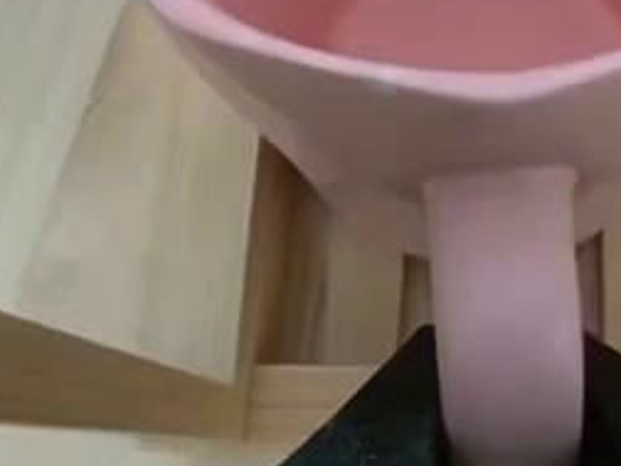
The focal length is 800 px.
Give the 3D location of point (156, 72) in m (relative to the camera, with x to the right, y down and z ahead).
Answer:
(-0.032, -0.034, 0.174)

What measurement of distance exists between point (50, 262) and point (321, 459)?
11.2 centimetres

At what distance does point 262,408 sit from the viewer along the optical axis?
0.149m

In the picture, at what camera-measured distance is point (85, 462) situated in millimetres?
154

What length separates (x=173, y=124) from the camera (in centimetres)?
17.0

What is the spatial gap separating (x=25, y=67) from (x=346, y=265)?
83 mm

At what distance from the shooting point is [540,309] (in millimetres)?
76

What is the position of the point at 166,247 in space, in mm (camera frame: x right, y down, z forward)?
(-27, 3, 163)

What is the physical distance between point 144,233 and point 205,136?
23mm

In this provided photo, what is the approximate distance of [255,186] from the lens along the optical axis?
16.2 cm

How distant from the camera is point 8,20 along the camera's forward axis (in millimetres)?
186

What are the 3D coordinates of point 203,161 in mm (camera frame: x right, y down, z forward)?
(-21, -15, 166)

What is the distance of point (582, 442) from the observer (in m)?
0.084

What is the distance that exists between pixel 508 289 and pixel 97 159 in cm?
11.6

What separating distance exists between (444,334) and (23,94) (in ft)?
0.430

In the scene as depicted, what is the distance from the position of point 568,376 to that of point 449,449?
0.015 meters

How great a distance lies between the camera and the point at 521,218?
2.98 inches

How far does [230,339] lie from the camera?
0.153 metres
